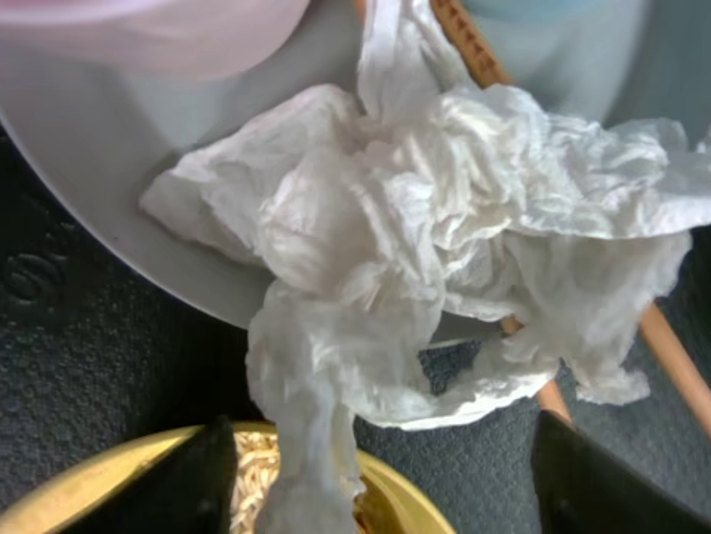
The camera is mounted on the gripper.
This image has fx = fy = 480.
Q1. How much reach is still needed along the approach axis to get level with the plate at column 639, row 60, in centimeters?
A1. 8.4

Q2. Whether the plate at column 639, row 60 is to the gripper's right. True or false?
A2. True.

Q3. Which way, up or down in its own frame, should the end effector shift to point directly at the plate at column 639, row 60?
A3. up

